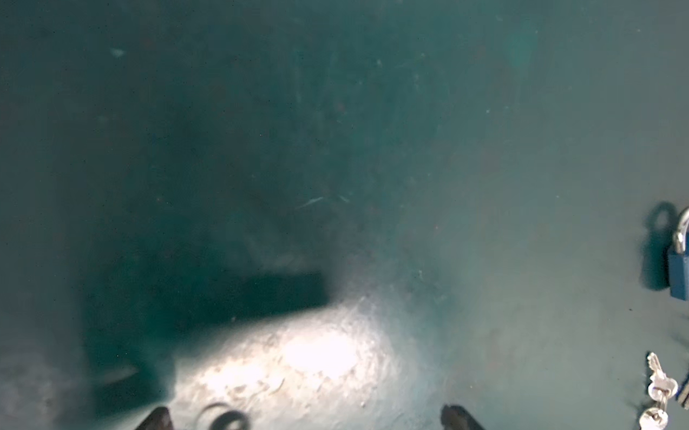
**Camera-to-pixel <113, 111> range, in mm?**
83mm

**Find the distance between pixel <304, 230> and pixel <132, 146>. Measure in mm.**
51mm

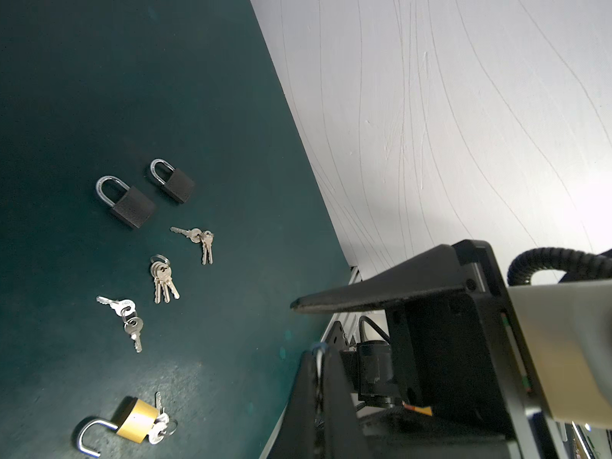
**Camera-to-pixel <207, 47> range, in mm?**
413mm

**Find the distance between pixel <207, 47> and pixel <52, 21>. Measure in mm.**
209mm

